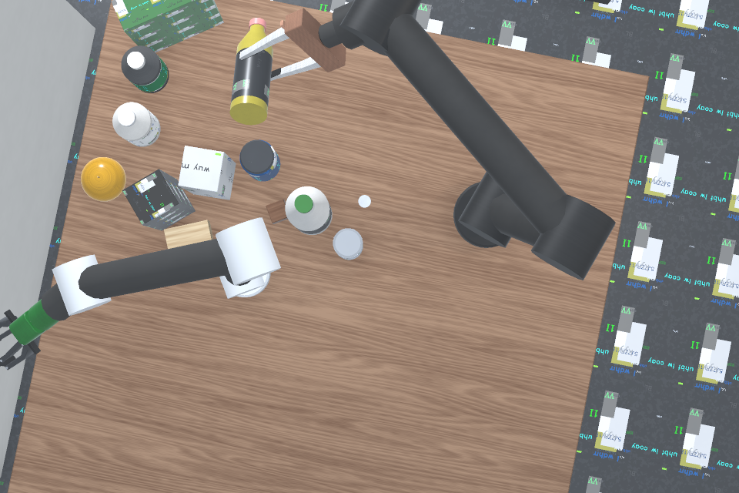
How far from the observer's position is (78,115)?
3.04 metres

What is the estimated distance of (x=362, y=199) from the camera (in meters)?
2.27

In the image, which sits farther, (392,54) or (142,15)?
(142,15)

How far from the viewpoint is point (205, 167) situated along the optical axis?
2.08 m

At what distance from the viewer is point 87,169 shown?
2.20m

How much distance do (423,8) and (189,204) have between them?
1.08 m

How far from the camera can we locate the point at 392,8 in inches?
74.62

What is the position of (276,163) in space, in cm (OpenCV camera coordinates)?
(-16.8, -15.0, 218.4)

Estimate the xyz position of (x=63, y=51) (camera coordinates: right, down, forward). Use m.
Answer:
(-0.714, -0.455, 2.811)

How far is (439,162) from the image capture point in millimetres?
2270

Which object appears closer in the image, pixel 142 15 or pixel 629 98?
pixel 142 15

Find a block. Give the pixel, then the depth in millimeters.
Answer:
(188,234), 2232 millimeters

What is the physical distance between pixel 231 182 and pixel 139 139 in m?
0.19

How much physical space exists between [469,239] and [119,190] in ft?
2.14

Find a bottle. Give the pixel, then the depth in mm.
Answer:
(309, 210), 1965 mm

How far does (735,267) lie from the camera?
302.9 centimetres

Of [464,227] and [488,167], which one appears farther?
[464,227]

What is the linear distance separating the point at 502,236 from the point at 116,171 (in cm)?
71.7

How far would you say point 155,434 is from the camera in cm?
225.2
